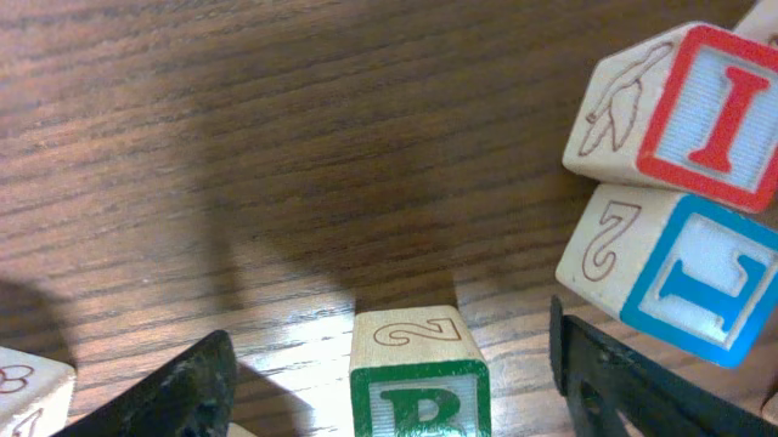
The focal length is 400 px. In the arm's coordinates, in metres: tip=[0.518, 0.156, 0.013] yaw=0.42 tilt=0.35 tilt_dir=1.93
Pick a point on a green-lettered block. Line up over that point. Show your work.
Green-lettered block: at (418, 352)
Where the gripper would land: (384, 361)
Gap right in the image: about 0.008 m
Gap up in the image: about 0.005 m
Image right, in the arm's axes = (cos(yaw), sin(yaw)) = (cos(0.42), sin(0.42)) = (0.913, 0.408)
Image up, in the arm's axes = (-sin(yaw), cos(yaw)) = (-0.408, 0.913)
Move = gap right * image right + gap up * image up = 0.008 * (0.913, 0.408) + 0.005 * (-0.408, 0.913) = (0.005, 0.008) m
Target = tip + move = (0.518, 0.156) + (0.005, 0.008) = (0.523, 0.164) m
Distance to move = sqrt(0.005^2 + 0.008^2) = 0.009 m
Already lined up (within 0.02 m)? 0.009 < 0.02, so yes
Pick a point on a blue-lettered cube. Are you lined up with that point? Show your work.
Blue-lettered cube: at (681, 273)
Where the gripper would land: (384, 361)
Gap right in the image: about 0.062 m
Gap up in the image: about 0.025 m
Image right, in the arm's axes = (cos(yaw), sin(yaw)) = (cos(0.42), sin(0.42)) = (0.913, 0.408)
Image up, in the arm's axes = (-sin(yaw), cos(yaw)) = (-0.408, 0.913)
Move = gap right * image right + gap up * image up = 0.062 * (0.913, 0.408) + 0.025 * (-0.408, 0.913) = (0.046, 0.048) m
Target = tip + move = (0.518, 0.156) + (0.046, 0.048) = (0.564, 0.204) m
Distance to move = sqrt(0.046^2 + 0.048^2) = 0.066 m
Lined up (within 0.02 m)? 0.066 >= 0.02, so no
